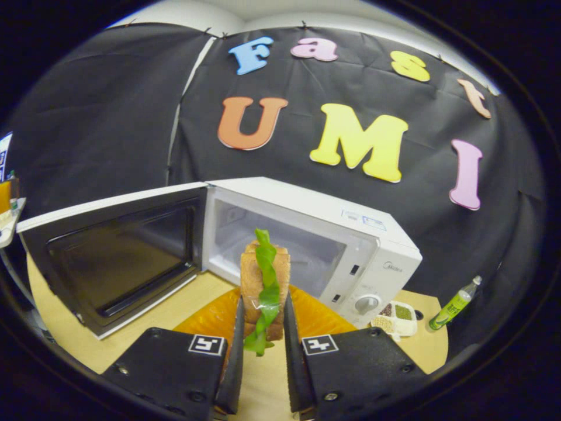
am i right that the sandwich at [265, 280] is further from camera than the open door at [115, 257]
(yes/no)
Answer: no
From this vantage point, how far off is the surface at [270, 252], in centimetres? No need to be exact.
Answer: That's 12 centimetres.
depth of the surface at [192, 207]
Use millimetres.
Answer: I'd say 329 millimetres.
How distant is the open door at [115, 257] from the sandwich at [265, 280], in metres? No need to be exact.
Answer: Looks like 0.26 metres.
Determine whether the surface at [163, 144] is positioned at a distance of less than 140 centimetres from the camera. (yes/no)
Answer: yes
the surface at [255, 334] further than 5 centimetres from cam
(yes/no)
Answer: yes
